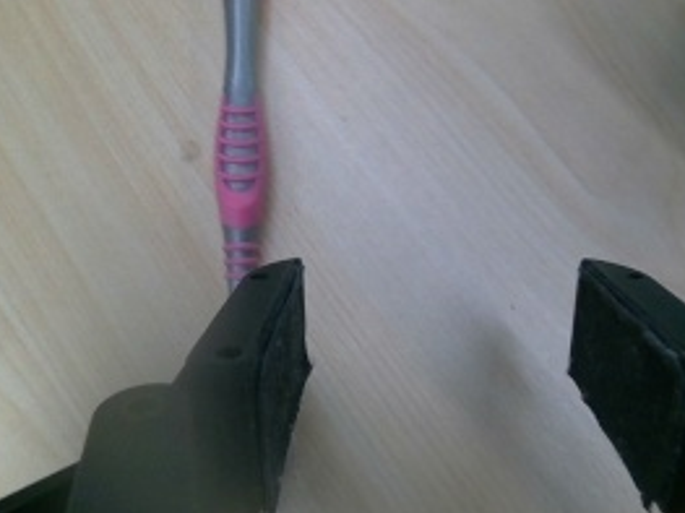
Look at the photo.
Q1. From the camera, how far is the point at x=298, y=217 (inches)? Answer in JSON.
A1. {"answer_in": 6.2}

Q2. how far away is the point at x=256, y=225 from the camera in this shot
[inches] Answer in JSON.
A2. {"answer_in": 6.0}

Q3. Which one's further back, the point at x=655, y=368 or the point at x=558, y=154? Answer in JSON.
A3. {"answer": "point at x=558, y=154"}

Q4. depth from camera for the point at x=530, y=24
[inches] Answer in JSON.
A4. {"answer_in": 6.4}

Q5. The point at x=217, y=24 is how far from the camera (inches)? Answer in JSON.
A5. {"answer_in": 6.9}

